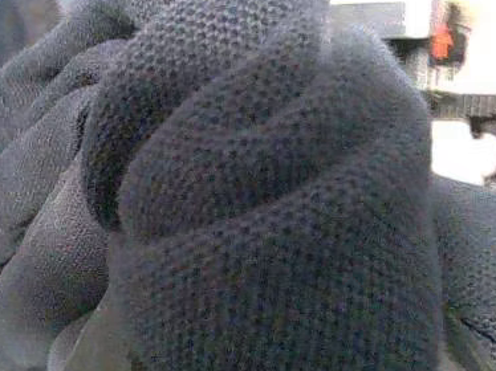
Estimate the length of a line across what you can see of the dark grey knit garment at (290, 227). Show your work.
Physical size ≈ 3.5 cm
Edges: (111, 241), (430, 217)
Size in pixels = √((430 - 111)² + (241 - 217)²) = 320 px
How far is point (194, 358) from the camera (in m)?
0.054
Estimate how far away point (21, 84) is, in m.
0.110
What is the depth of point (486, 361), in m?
0.067
